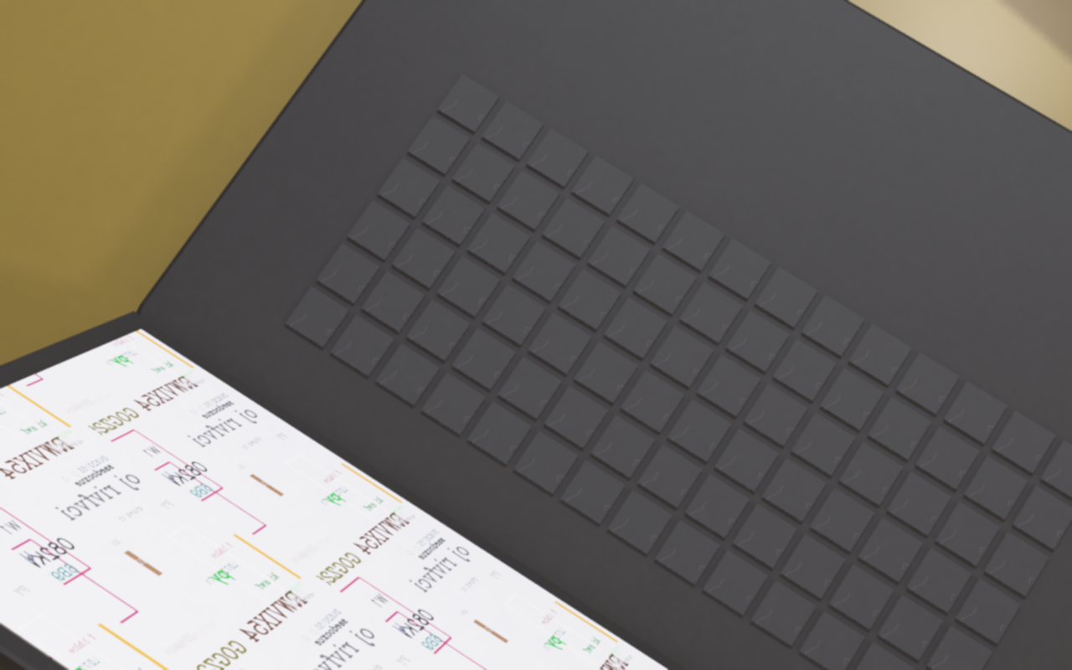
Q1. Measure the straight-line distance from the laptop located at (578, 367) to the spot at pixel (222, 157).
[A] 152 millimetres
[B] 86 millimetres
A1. [A]

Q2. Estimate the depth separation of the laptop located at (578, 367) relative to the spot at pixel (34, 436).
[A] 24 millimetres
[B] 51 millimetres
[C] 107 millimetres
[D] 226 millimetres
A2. [C]

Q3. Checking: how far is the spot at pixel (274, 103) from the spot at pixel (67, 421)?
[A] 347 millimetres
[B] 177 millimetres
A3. [B]

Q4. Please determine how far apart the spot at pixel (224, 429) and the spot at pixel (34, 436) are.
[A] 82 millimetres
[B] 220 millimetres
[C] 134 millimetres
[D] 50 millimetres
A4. [A]

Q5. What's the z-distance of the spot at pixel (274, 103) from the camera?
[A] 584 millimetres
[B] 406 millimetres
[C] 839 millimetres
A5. [C]

